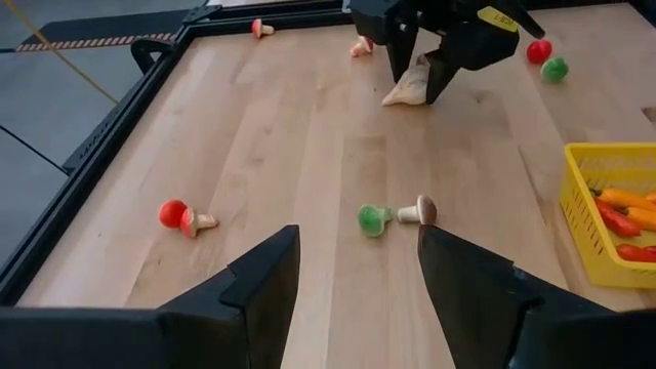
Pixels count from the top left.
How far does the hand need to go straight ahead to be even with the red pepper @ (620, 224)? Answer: 14.8 centimetres
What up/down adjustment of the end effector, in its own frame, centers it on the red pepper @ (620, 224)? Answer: Down: 6.6 centimetres
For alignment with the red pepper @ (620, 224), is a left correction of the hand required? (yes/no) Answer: No
